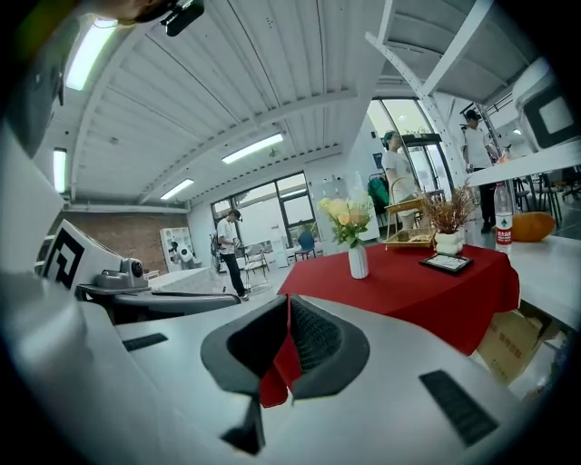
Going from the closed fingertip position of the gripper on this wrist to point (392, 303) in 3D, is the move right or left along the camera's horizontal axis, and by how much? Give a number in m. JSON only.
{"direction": "right", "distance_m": 0.235}

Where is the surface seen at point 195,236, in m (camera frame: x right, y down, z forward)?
(-3.279, 0.236, 4.129)

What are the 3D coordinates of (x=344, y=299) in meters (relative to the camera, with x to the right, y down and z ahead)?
(0.143, 0.187, 0.331)

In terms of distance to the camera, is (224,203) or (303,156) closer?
(303,156)

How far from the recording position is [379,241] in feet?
8.900

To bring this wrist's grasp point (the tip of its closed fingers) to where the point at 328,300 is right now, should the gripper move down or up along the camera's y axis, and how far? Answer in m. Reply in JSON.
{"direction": "down", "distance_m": 0.144}

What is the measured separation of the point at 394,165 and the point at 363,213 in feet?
4.471

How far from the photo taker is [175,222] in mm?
3756

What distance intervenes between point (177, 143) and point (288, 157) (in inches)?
103.18

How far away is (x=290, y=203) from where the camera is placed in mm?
3889

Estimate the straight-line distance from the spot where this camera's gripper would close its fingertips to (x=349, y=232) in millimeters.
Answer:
346

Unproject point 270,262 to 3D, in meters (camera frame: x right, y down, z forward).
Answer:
(-0.576, 0.874, 3.613)

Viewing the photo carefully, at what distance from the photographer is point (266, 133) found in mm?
2281

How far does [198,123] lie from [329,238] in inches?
132.75

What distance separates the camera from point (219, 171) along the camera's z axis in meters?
3.123

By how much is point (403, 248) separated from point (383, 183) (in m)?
3.077

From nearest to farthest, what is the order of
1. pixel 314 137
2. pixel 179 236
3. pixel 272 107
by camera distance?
pixel 272 107
pixel 314 137
pixel 179 236

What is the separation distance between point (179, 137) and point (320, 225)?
3306 millimetres

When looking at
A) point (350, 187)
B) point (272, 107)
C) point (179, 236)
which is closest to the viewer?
point (272, 107)

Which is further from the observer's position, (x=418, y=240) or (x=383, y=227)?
(x=383, y=227)

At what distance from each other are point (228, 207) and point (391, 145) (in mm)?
4179

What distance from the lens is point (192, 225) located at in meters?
4.126

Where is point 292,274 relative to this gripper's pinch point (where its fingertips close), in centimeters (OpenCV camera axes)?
(1.4, 16.9, 54.9)

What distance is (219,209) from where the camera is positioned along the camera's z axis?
13.322ft

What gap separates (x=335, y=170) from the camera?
3.360 m

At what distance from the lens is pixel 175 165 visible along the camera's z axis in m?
2.163

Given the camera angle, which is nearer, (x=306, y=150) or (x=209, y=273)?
(x=209, y=273)
